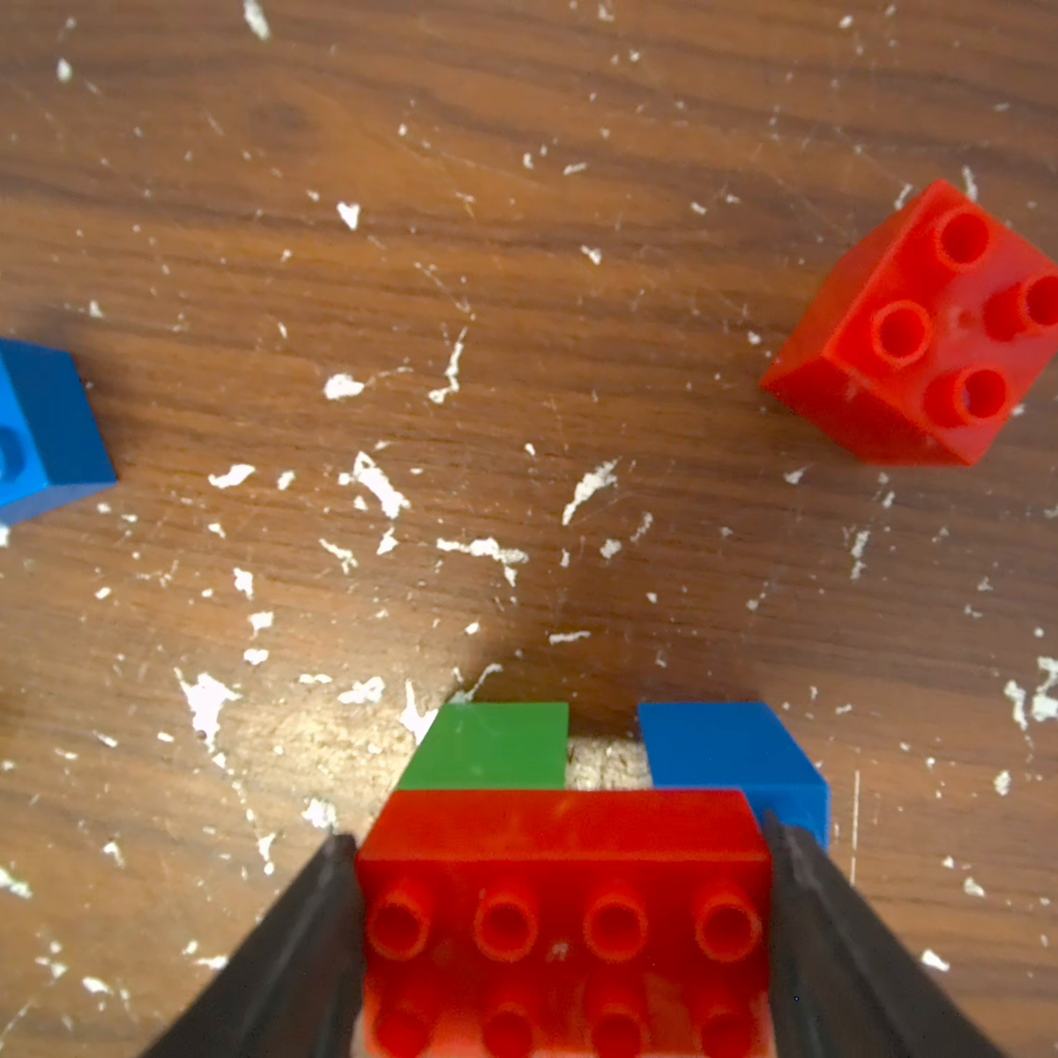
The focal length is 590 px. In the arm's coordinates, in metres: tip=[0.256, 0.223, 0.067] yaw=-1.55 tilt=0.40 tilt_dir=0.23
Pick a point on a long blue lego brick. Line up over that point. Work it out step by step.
Long blue lego brick: pixel (716, 743)
Spot straight below the gripper: (550, 872)
Offset right in the picture ≈ 0.031 m
Offset up in the picture ≈ 0.008 m
Picture right, in the arm's axes = (cos(yaw), sin(yaw)) = (cos(-1.55), sin(-1.55)) = (0.021, -1.000)
Picture up, in the arm's axes = (-sin(yaw), cos(yaw)) = (1.000, 0.021)
Move = offset right * picture right + offset up * picture up = 0.031 * (0.021, -1.000) + 0.008 * (1.000, 0.021) = (0.009, -0.031) m
Target = tip + move = (0.256, 0.223) + (0.009, -0.031) = (0.265, 0.192) m
Length of the move = sqrt(0.009^2 + (-0.031)^2) = 0.032 m
Lined up already (within 0.02 m)? 0.032 >= 0.02, so no
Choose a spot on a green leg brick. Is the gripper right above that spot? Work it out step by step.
Green leg brick: pixel (493, 743)
Spot straight below the gripper: (550, 872)
Offset right in the picture ≈ -0.015 m
Offset up in the picture ≈ 0.007 m
Picture right, in the arm's axes = (cos(yaw), sin(yaw)) = (cos(-1.55), sin(-1.55)) = (0.021, -1.000)
Picture up, in the arm's axes = (-sin(yaw), cos(yaw)) = (1.000, 0.021)
Move = offset right * picture right + offset up * picture up = -0.015 * (0.021, -1.000) + 0.007 * (1.000, 0.021) = (0.007, 0.015) m
Target = tip + move = (0.256, 0.223) + (0.007, 0.015) = (0.263, 0.238) m
Length of the move = sqrt(0.007^2 + 0.015^2) = 0.017 m
Lined up (within 0.02 m)? 0.017 < 0.02, so yes
